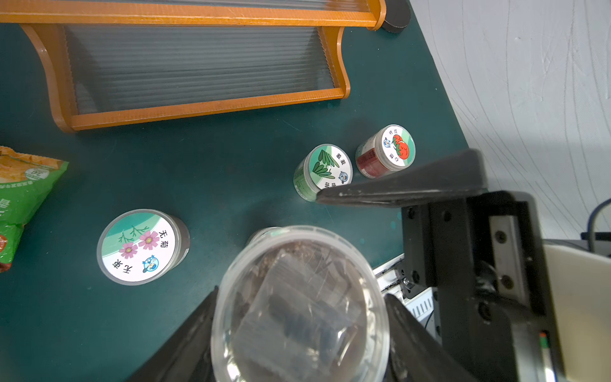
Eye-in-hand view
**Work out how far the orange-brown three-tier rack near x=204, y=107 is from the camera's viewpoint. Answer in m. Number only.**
0.373

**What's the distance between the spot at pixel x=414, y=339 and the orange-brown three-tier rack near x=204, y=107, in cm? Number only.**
40.5

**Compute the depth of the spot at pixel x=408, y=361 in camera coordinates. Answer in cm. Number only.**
7.2

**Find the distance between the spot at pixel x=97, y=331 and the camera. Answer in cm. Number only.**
29.6

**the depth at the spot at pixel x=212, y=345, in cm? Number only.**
7.4

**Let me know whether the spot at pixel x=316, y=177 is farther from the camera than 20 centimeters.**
Yes.

